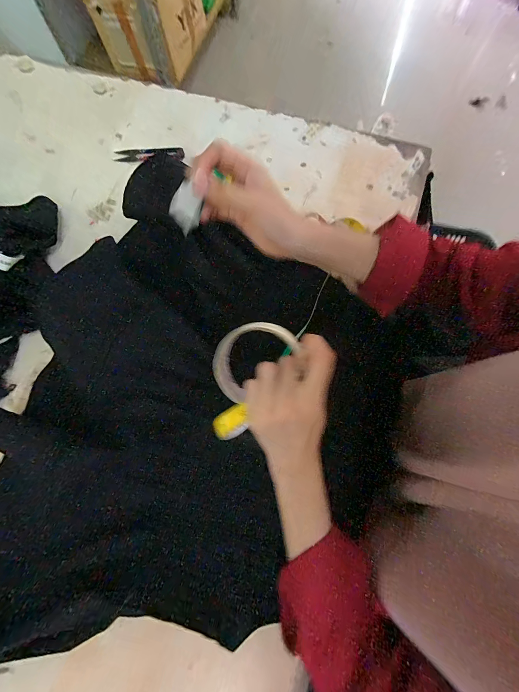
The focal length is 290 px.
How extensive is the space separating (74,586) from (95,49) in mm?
1905

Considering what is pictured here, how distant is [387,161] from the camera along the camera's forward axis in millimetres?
469

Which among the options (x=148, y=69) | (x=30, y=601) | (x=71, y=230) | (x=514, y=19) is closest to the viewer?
(x=30, y=601)

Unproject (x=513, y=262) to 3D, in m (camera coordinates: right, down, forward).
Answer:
(0.255, -0.083, 0.289)

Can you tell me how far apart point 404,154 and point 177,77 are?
4.388ft

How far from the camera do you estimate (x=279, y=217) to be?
0.300 m

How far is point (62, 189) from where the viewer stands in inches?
18.09

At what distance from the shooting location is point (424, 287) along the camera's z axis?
0.338 metres

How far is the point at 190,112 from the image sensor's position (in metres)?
0.502

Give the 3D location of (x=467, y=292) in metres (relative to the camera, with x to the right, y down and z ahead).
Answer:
(0.228, -0.059, 0.316)

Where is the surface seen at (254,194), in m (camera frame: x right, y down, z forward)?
(-0.005, -0.150, 0.285)

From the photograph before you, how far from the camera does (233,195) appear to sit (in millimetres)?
283

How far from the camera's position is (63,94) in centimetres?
51.2

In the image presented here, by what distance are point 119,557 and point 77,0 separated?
1813mm

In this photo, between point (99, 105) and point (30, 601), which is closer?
point (30, 601)

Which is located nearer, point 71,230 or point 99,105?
point 71,230

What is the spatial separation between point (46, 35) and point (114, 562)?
6.454 ft

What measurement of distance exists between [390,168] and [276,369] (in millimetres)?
415

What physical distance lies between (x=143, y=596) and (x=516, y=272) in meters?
0.492

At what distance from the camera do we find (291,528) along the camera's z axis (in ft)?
0.912

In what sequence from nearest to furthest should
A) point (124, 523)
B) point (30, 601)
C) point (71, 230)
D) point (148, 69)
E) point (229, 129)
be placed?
point (30, 601) < point (124, 523) < point (71, 230) < point (229, 129) < point (148, 69)

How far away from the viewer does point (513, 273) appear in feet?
0.950
